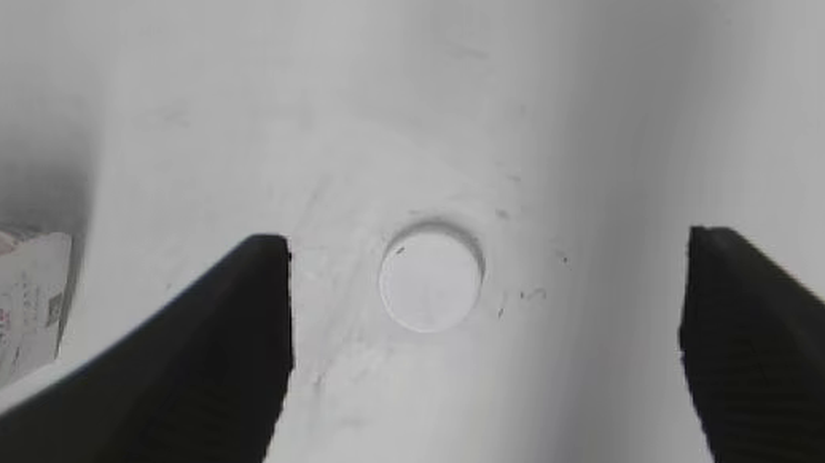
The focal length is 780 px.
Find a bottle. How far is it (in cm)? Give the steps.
Position in the image: (23, 298)
Opposite edges: (30, 233), (30, 371)
Apparent size = 371 - 233 = 138 px
True size ≈ 4.9 cm
Distance = focal length * true size / apparent size = 780 * 4.9 / 138 = 27.7 cm
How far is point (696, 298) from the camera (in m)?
0.115
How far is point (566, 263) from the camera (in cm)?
30.4
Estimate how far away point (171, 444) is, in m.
0.078
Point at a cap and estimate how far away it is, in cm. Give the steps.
Position in the image: (430, 276)
Opposite edges: (415, 330), (446, 223)
Apparent size = sqrt((446 - 415)^2 + (330 - 223)^2) = 111 px
True size ≈ 4.4 cm
Distance = focal length * true size / apparent size = 780 * 4.4 / 111 = 30.9 cm
